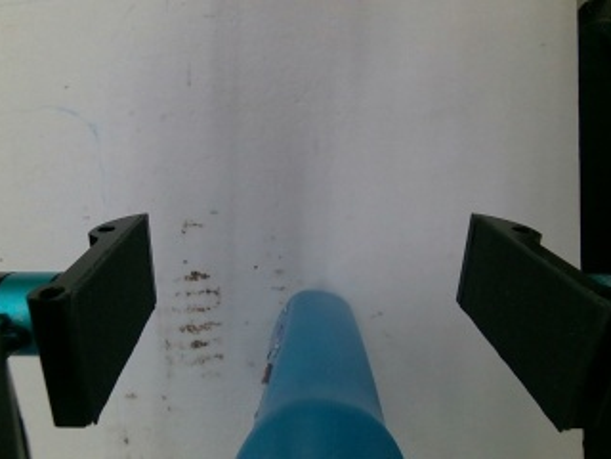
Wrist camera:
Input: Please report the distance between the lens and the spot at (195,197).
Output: 26.3 cm
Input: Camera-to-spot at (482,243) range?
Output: 10.8 cm
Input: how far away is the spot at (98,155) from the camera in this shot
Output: 26.3 cm
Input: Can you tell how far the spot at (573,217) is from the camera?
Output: 26.2 cm
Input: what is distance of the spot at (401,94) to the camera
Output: 25.9 cm
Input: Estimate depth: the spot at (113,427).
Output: 27.0 cm
